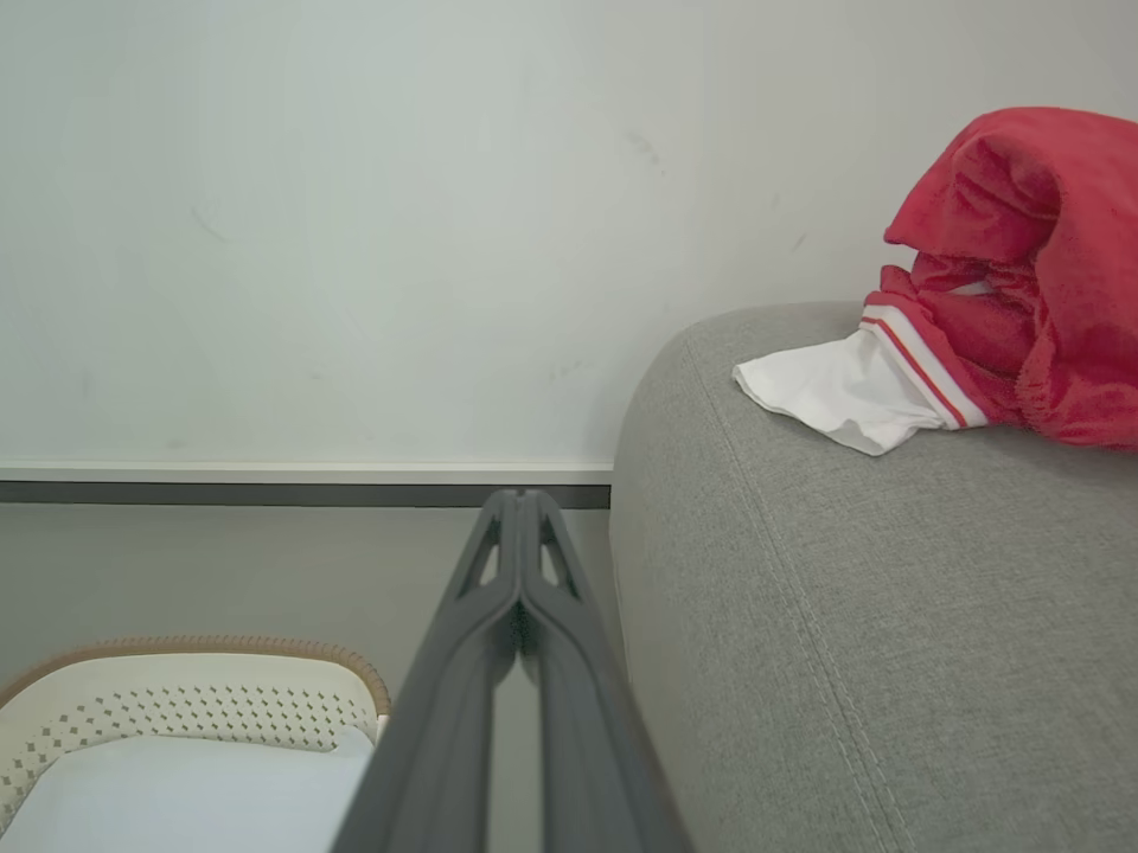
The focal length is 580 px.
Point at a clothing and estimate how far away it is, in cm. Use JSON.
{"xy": [1062, 274], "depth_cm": 24.8}
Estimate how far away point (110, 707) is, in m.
0.46
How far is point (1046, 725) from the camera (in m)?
0.18
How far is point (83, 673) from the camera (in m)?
0.44
